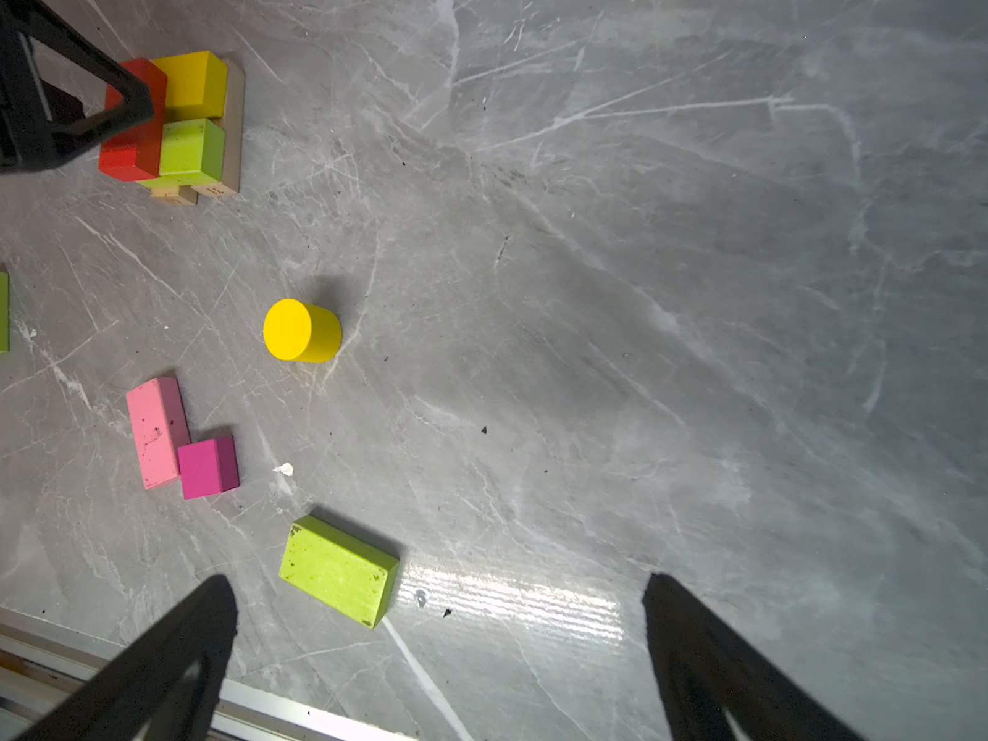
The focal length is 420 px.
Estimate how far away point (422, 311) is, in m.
0.23
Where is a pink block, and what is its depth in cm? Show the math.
Location: (157, 407)
Edge pixels: (150, 380), (171, 481)
Span in the image = sqrt((171 - 150)^2 + (481 - 380)^2) = 103 px
Physical span: about 6.0 cm
Depth = focal length * physical span / span in the image = 420 * 6.0 / 103 = 24.5 cm
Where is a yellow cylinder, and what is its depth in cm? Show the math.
Location: (301, 328)
Edge pixels: (263, 328), (341, 333)
Span in the image = sqrt((341 - 263)^2 + (333 - 328)^2) = 78 px
Physical span: about 4.0 cm
Depth = focal length * physical span / span in the image = 420 * 4.0 / 78 = 21.5 cm
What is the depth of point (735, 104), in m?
0.19
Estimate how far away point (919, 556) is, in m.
0.16
